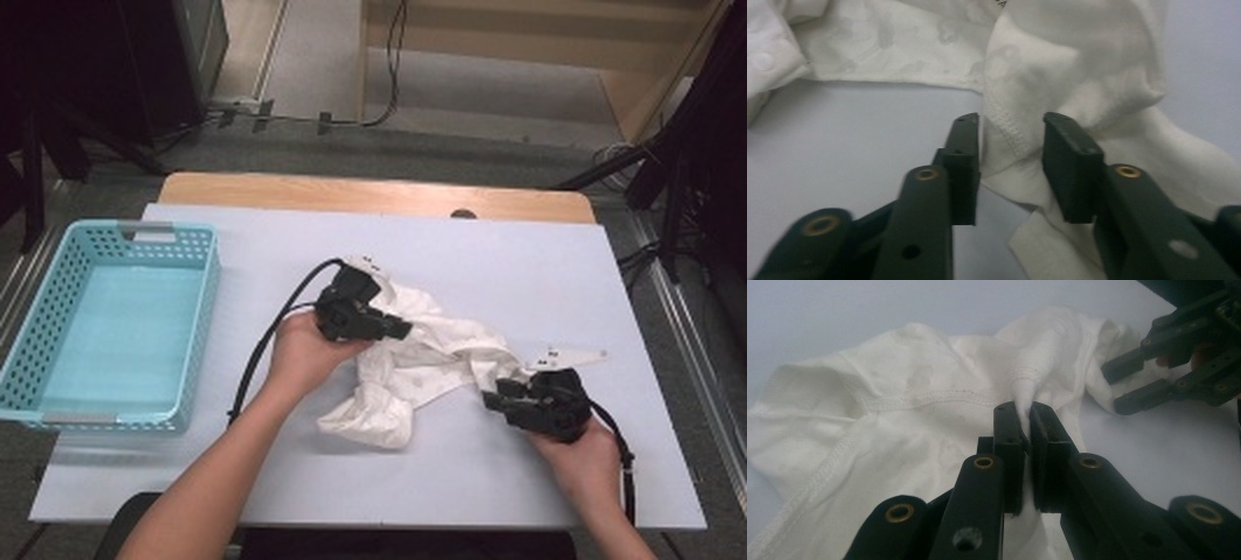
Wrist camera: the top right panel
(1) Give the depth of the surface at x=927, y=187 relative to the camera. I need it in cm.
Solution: Roughly 6.5 centimetres.
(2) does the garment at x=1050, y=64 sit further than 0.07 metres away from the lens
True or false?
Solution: True.
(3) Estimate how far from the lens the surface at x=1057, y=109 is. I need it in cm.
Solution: Roughly 9.9 centimetres.
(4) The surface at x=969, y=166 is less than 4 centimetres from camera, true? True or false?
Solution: False.
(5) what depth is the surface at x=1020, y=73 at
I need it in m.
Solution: Roughly 0.090 metres.
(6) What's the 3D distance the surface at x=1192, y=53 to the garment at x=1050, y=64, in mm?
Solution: Roughly 75 millimetres.
